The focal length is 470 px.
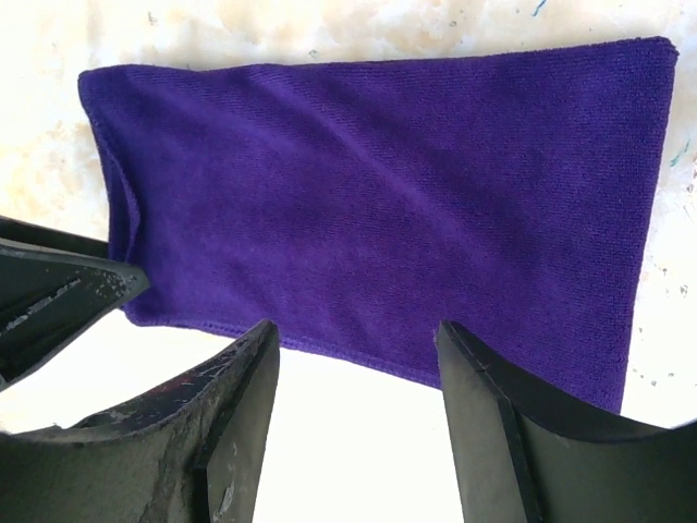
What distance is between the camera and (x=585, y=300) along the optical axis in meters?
0.185

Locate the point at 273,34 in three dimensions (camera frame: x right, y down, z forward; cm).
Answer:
(-3.7, -11.3, 23.5)

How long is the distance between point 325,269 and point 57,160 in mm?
210

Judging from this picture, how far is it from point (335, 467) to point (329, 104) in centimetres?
19.9

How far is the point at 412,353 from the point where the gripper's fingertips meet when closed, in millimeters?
84

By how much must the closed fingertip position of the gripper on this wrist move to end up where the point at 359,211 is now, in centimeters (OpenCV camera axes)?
(0.1, -4.5, 7.3)

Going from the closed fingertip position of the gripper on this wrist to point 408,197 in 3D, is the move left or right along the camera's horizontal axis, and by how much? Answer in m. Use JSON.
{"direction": "right", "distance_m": 0.023}

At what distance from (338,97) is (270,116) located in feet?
0.123

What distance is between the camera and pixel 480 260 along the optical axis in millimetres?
203

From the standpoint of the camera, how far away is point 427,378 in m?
0.223

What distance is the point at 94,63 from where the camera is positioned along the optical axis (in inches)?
11.35

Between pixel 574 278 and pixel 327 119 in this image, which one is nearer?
pixel 574 278

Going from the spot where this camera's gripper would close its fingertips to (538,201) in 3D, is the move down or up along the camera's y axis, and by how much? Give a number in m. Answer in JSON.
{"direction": "up", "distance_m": 0.046}

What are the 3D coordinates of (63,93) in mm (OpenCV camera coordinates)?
(-178, -106, 304)

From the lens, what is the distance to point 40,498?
0.046 metres

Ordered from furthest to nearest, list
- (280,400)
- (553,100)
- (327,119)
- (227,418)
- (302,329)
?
(280,400) > (302,329) > (327,119) > (553,100) > (227,418)

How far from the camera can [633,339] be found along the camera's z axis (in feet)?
0.632

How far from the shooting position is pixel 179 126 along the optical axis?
0.254 meters

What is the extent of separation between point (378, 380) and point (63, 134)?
9.98 inches

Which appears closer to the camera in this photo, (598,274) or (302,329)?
(598,274)

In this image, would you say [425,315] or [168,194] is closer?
[425,315]

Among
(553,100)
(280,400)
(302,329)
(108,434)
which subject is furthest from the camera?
(280,400)

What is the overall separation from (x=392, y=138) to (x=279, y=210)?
70 millimetres

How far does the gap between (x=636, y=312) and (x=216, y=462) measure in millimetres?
179

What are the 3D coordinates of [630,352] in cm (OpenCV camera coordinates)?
(12.1, 3.9, 19.4)

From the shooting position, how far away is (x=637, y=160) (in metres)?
0.168

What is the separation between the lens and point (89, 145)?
11.89 inches
